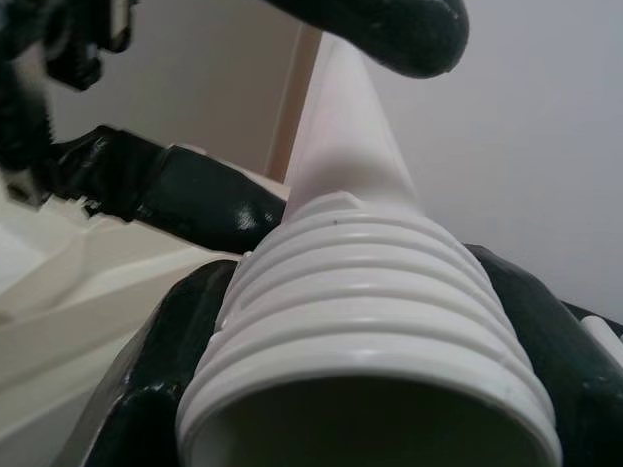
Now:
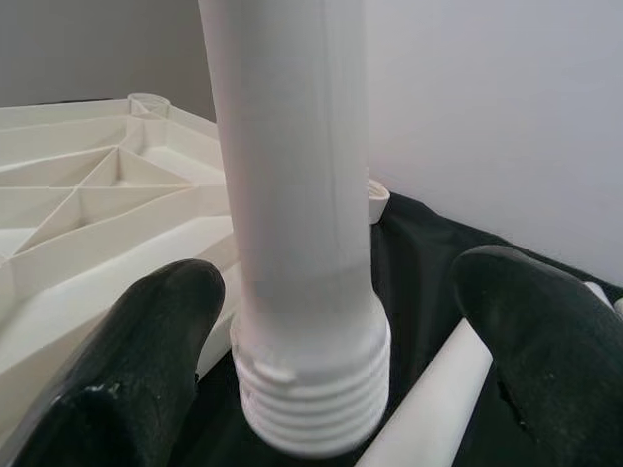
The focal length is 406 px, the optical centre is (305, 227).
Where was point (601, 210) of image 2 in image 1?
[610, 255]
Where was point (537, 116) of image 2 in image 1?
[544, 170]
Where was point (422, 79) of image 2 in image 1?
[442, 139]
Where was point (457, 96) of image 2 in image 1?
[473, 153]
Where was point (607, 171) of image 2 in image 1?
[612, 219]
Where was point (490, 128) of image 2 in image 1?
[503, 180]
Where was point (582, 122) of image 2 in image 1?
[585, 176]
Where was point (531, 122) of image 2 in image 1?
[539, 175]
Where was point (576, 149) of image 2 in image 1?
[582, 199]
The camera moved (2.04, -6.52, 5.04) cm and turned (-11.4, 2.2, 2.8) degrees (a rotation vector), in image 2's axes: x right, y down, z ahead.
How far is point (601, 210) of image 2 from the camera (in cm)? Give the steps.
In image 1: (610, 255)
Lens distortion: small
Corrected for the turn = (610, 255) rotated by (11.4, -2.2, -2.8) degrees = (588, 160)
Disparity in y = 160 - 210 = -50 px
Pixels from centre = 160 - 227 = -67 px
Depth = (focal length * move down - pixels from centre * move ahead) / disparity = (406 * (-6.52) - (-67) * 5.04) / (-50) = (-2647.12 - (-337.68)) / (-50) = -2309.44 / (-50) = 46.2 cm
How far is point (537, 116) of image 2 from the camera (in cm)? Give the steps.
In image 1: (544, 170)
Lens distortion: small
Corrected for the turn = (544, 170) rotated by (11.4, -2.2, -2.8) degrees = (530, 74)
Disparity in y = 74 - 116 = -42 px
Pixels from centre = 74 - 227 = -153 px
Depth = (focal length * move down - pixels from centre * move ahead) / disparity = (406 * (-6.52) - (-153) * 5.04) / (-42) = (-2647.12 - (-771.12)) / (-42) = -1876 / (-42) = 44.7 cm
